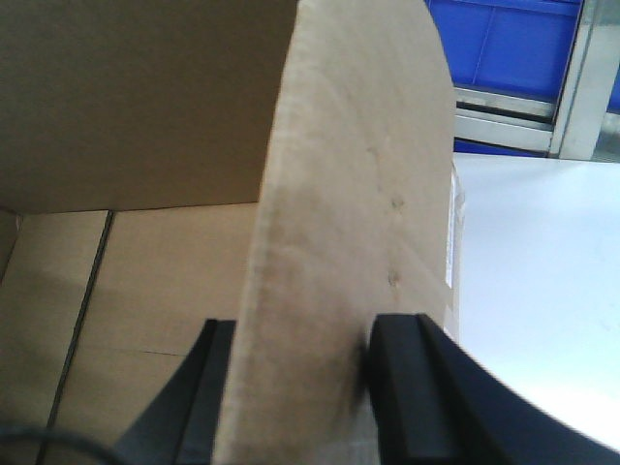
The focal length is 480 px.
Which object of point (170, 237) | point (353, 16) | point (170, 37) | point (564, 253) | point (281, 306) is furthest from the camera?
point (564, 253)

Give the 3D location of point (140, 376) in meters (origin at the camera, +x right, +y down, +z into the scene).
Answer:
(-0.126, 0.120, 0.357)

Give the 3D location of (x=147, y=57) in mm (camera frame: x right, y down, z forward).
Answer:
(-71, -71, 211)

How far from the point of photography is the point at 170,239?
390 mm

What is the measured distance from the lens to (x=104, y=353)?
1.230ft

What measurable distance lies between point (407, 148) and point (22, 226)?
41.6 cm

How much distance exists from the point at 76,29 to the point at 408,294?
0.555 feet

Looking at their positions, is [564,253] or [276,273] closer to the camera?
[276,273]

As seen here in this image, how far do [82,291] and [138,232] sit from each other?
6.6cm

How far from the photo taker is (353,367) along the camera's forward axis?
101 mm

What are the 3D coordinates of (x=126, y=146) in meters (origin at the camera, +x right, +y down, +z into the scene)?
(-0.119, -0.046, 0.310)

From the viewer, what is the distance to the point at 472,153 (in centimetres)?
83.2

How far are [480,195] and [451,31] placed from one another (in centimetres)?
27.5

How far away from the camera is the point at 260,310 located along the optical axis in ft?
0.250

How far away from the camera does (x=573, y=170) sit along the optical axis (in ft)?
2.508

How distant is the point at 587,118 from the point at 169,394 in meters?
0.812

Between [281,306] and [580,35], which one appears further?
[580,35]

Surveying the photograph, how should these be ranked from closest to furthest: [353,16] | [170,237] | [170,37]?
[353,16]
[170,37]
[170,237]

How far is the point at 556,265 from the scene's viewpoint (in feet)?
2.001

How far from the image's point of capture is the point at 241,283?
0.366m

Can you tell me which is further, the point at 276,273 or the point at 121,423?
the point at 121,423

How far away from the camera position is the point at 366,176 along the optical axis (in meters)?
0.120

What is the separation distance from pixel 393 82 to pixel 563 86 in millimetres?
716
